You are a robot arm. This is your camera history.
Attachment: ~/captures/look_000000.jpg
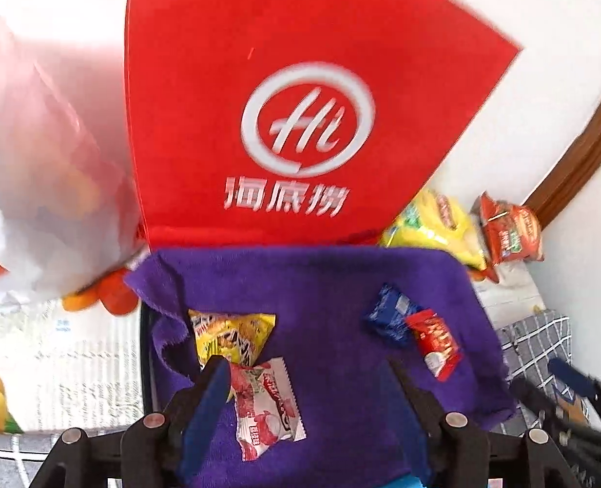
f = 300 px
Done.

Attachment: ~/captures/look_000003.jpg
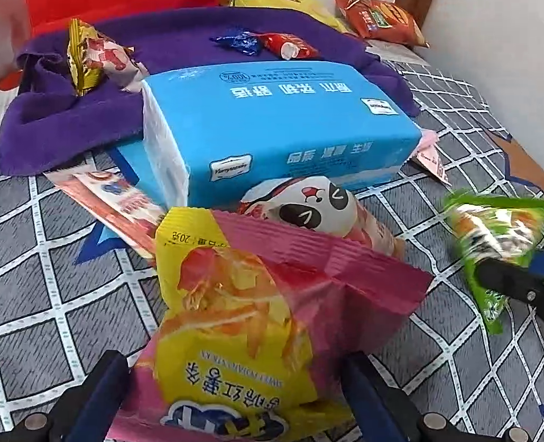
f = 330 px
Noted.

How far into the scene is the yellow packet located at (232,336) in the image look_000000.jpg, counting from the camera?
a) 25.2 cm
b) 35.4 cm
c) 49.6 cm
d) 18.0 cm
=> d)
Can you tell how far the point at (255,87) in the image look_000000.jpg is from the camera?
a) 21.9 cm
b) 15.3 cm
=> b)
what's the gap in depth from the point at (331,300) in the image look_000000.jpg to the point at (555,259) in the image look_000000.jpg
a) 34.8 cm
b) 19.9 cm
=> b)
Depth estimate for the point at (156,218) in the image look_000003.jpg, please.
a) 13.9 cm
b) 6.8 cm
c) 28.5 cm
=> a)
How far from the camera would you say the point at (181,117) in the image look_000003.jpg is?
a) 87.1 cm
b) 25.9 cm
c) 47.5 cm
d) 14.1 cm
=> d)
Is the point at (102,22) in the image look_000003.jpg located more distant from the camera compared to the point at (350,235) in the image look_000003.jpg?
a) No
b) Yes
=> b)
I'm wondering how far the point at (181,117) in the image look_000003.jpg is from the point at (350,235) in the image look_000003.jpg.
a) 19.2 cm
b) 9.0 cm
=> b)
